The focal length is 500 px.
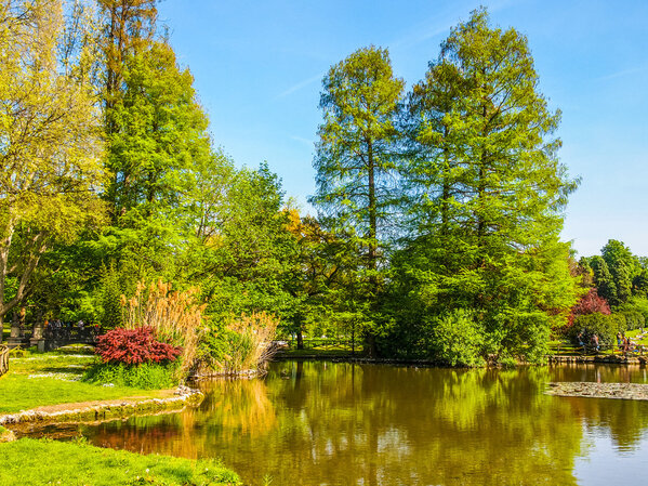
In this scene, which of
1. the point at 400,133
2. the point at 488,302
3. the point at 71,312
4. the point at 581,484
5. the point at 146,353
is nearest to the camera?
the point at 581,484

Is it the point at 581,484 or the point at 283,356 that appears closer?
the point at 581,484

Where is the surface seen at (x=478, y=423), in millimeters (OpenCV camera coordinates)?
(3621, 4228, 11754)

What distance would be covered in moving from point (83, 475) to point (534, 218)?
85.8ft

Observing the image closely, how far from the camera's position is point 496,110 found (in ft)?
97.3

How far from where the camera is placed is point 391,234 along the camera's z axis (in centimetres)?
3300

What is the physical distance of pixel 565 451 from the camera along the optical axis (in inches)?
362

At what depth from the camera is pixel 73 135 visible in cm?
1857

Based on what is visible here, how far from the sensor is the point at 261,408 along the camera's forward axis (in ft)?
45.1

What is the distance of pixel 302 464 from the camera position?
8360mm

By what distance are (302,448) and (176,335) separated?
8778 millimetres

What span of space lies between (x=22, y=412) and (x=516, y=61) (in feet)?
96.5

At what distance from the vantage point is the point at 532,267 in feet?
92.2

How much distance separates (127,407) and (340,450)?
6.07 meters

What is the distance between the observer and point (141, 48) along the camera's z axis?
90.6ft

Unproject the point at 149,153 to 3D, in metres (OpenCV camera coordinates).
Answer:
(-8.42, -4.34, 24.29)

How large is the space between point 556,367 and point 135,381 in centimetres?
2285

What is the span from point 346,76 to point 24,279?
73.9 feet

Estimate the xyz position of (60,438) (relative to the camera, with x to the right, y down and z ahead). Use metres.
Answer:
(-5.08, 3.77, 9.69)

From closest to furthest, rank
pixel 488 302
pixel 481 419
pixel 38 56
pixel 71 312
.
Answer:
pixel 481 419
pixel 38 56
pixel 71 312
pixel 488 302

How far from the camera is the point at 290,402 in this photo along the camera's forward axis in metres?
15.0

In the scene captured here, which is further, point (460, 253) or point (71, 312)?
point (460, 253)
